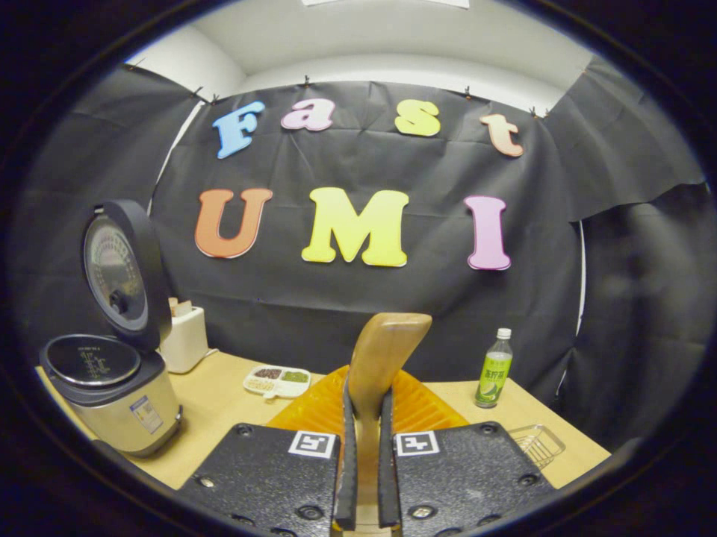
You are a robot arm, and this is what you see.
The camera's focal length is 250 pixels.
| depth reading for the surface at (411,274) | 0.763 m |
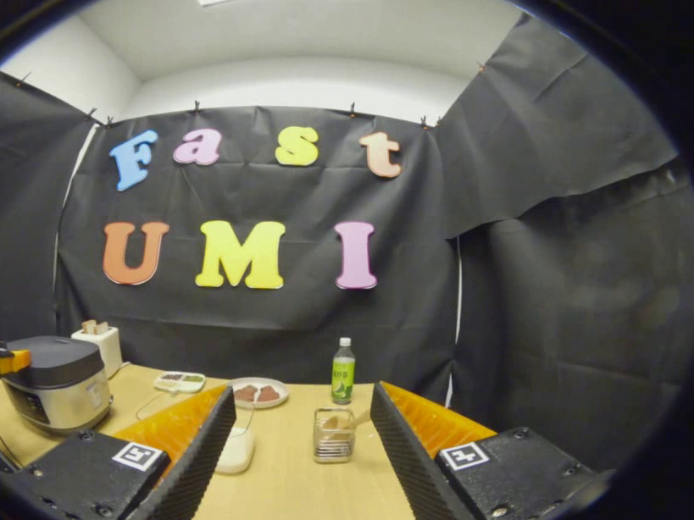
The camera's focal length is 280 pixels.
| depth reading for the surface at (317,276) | 1.046 m |
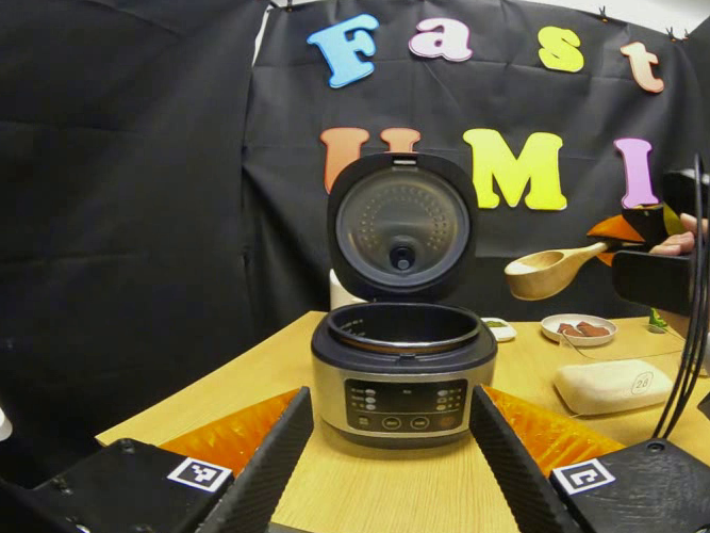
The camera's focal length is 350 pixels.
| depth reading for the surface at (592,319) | 0.738 m |
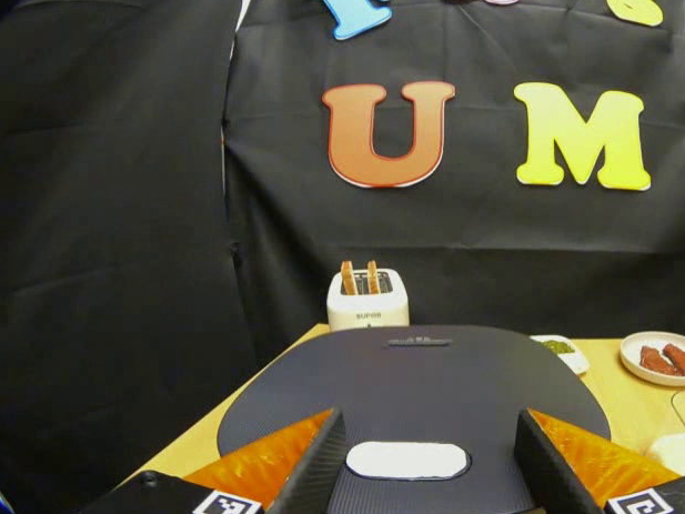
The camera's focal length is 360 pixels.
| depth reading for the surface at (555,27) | 0.601 m |
